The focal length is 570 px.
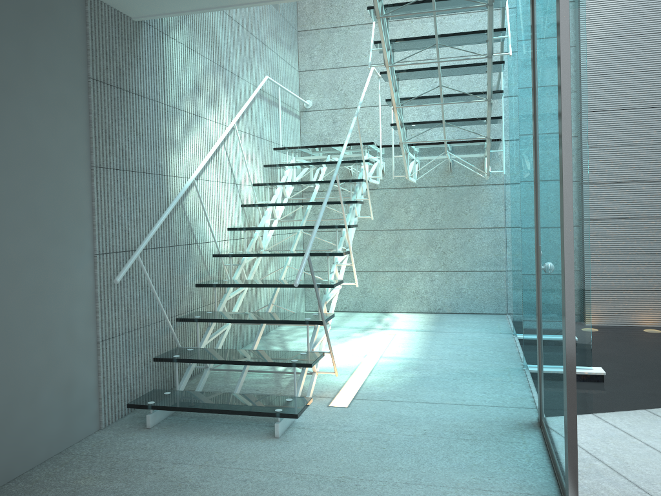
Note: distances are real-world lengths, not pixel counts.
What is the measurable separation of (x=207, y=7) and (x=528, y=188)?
1.86 metres

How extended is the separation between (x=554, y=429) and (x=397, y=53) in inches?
165

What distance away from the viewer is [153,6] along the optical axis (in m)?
2.80

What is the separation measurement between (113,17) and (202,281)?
1.63 meters

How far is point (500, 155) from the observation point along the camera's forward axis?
17.4 feet

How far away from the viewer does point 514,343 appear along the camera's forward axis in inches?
163

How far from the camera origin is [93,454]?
235cm

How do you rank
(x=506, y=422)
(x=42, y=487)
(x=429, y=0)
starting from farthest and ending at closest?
(x=429, y=0)
(x=506, y=422)
(x=42, y=487)

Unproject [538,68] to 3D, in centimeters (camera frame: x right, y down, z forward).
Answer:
(86, -66, 235)

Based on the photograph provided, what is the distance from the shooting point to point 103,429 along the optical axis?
265 centimetres

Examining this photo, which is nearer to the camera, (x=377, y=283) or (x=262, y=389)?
(x=262, y=389)

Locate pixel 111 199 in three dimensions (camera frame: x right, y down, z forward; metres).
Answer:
(-1.05, -0.14, 2.75)

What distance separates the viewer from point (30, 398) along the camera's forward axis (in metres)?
2.24

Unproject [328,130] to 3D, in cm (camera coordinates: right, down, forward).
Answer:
(-2, -98, 570)

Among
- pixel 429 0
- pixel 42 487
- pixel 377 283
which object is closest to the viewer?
pixel 42 487

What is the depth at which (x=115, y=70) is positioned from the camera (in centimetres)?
280

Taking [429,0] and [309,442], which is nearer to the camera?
[309,442]

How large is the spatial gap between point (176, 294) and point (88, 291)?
76cm

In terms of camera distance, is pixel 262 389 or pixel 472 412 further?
pixel 262 389

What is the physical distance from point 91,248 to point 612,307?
168 inches

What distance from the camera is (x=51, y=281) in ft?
7.76

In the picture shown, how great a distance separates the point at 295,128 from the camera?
5633 millimetres

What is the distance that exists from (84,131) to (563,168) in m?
2.02
